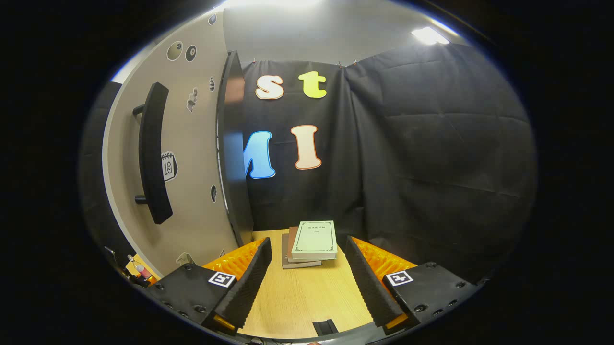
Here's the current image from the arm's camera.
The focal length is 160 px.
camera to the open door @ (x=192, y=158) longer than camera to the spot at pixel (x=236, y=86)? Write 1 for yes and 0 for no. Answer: 0
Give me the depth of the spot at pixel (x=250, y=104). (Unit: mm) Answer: roughly 833 millimetres
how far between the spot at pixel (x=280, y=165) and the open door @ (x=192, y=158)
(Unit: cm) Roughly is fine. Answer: roughly 68 centimetres
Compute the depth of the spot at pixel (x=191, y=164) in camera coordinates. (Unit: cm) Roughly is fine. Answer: roughly 23 centimetres
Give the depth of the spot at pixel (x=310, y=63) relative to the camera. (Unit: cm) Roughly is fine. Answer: roughly 90 centimetres
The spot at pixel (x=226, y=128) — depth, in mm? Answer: roughly 377 millimetres
